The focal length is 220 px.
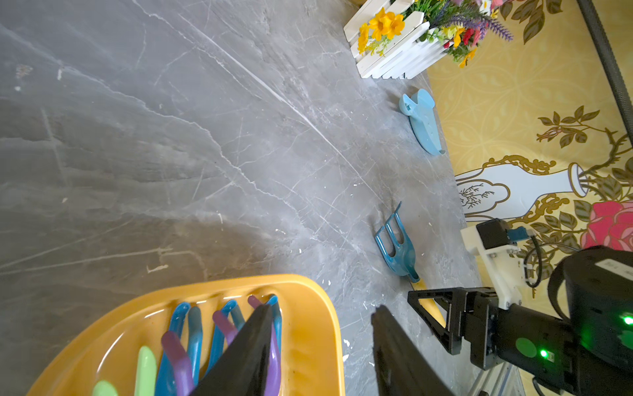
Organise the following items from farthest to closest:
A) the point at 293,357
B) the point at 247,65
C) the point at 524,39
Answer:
the point at 524,39 > the point at 247,65 > the point at 293,357

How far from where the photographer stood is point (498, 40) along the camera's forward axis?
1.744 feet

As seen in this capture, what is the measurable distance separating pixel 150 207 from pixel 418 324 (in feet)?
1.25

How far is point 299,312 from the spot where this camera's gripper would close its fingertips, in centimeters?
11.5

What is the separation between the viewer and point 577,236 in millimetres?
457

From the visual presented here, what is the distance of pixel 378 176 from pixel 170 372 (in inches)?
12.76

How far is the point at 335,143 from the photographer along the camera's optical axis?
31.6 centimetres

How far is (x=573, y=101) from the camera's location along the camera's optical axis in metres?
0.45

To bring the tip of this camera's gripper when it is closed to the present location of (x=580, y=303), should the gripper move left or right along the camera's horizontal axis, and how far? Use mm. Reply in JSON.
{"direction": "right", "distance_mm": 200}

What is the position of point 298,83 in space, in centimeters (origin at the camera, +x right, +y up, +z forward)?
(-2.6, 13.6, 29.6)

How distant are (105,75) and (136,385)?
205 mm

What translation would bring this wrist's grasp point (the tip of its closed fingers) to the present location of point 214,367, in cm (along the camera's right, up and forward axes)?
(-2.9, 0.4, -3.3)

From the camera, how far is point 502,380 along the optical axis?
1.556ft

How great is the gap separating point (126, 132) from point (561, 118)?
0.73m

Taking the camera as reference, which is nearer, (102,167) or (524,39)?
(102,167)

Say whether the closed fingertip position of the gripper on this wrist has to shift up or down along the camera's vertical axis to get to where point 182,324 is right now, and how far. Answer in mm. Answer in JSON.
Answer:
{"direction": "down", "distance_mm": 40}

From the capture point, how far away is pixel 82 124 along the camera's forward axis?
157mm

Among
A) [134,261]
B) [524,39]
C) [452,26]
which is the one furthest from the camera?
[524,39]

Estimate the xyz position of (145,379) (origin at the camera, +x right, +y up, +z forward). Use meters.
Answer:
(-0.105, -0.106, 0.133)

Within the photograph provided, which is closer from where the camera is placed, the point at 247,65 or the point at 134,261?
the point at 134,261

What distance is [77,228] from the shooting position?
0.14m

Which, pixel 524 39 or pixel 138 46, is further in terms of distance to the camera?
pixel 524 39

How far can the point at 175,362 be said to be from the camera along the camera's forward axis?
5.24 inches

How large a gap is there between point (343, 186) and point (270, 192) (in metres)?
0.11

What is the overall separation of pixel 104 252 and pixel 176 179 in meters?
0.07

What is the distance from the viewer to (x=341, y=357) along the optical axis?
171 millimetres

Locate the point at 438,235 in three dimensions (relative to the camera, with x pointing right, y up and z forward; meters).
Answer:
(0.244, -0.083, 0.445)
